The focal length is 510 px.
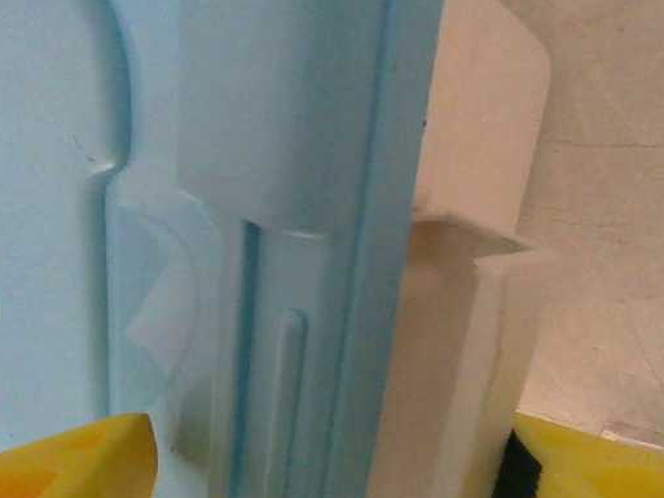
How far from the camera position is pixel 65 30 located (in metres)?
0.088

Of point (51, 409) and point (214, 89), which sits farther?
point (51, 409)

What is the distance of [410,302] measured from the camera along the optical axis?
0.244ft

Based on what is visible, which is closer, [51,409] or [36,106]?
[36,106]

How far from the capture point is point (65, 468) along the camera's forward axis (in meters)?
0.068

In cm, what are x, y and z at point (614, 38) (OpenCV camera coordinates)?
(10.4, -7.8, 19.0)

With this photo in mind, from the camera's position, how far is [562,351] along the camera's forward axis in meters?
0.222

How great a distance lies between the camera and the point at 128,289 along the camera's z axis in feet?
0.307

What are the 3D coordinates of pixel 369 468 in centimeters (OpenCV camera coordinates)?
(0.6, 3.3, 7.7)

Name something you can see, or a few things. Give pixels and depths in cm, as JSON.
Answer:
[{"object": "lid", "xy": [275, 92], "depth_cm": 6.0}]

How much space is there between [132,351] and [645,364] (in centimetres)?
19.6

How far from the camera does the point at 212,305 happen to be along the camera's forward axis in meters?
0.077

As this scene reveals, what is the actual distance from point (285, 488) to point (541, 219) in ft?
0.579

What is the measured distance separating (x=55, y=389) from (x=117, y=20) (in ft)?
0.288

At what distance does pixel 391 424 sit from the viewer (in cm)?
7.9

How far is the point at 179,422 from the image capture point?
8.8 cm

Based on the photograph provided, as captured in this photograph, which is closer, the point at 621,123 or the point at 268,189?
the point at 268,189

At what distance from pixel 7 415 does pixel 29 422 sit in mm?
17
